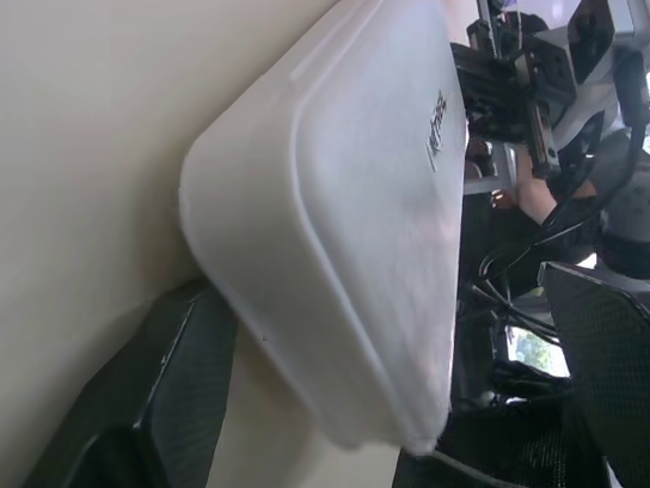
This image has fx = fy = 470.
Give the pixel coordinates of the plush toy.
This image doesn't seem to have a plush toy in it.
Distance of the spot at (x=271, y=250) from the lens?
Approx. 69 millimeters
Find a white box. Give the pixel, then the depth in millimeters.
(x=351, y=233), 72 millimeters
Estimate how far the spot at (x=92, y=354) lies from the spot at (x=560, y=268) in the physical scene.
Approx. 86 millimeters
